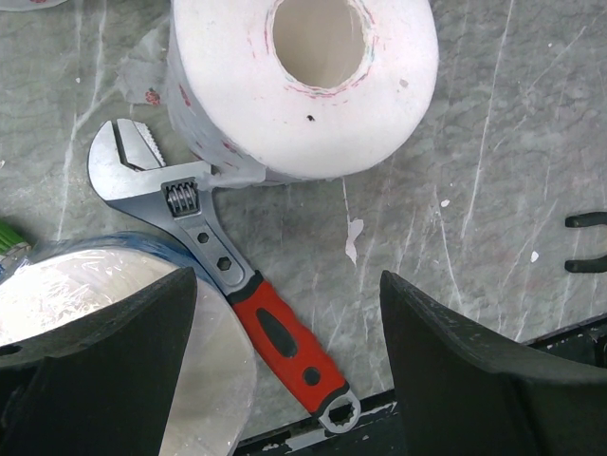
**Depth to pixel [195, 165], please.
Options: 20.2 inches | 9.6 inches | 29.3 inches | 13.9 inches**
9.6 inches

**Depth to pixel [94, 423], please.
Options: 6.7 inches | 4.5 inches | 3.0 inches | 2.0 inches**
3.0 inches

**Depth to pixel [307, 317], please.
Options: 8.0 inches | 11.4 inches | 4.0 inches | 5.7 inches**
11.4 inches

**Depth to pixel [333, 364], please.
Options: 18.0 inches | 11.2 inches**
11.2 inches

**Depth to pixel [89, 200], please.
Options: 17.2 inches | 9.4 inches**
9.4 inches

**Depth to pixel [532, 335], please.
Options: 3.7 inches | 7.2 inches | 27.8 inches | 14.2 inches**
14.2 inches

